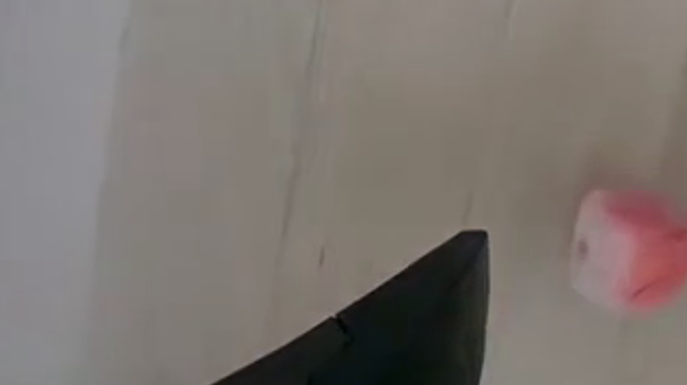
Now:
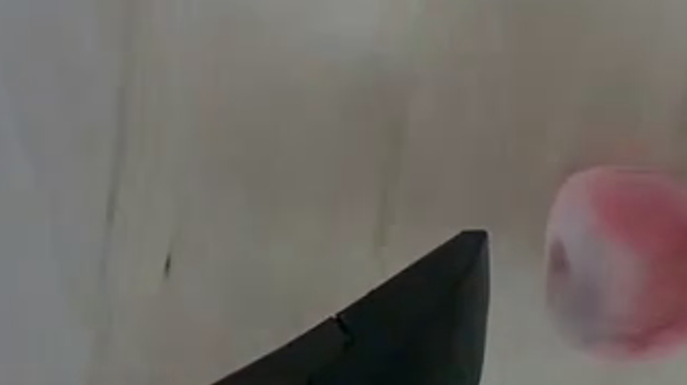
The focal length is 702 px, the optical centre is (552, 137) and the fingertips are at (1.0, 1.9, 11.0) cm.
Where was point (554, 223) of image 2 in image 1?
[579, 226]
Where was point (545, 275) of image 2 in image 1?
[573, 261]
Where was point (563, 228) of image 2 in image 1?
[585, 229]
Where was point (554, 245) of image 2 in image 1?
[579, 241]
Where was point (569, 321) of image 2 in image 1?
[587, 288]
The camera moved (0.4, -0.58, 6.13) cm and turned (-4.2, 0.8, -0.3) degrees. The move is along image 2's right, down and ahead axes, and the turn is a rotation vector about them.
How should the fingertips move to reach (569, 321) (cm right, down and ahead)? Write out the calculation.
In image 1: (587, 288)
Lens distortion: small
With the camera's turn undone = (587, 288) rotated by (4.2, -0.8, 0.3) degrees = (576, 235)
Disparity in y = 235 − 321 = -86 px
Pixels from centre = 235 − 137 = 98 px
Depth = (focal length × move down − pixels from centre × move ahead) ÷ disparity = (702 × (-0.58) − 98 × 6.13) ÷ (-86) = (-407.16 − 600.74) ÷ (-86) = -1007.9 ÷ (-86) = 11.7 cm
Right of the camera = (x − centre x) × depth ÷ focal length = (569 − 552) × 11.7 ÷ 702 = 0.3 cm
Down from the camera = (y − centre y) × depth ÷ focal length = (321 − 137) × 11.7 ÷ 702 = 3.1 cm
From the fingertips = (right, down, depth) − fingertips = (0.3, 3.1, 11.7) − (1.0, 1.9, 11.0) = (-0.7, 1.2, 0.7) cm
Would the fingertips close on that exact spot? maybe
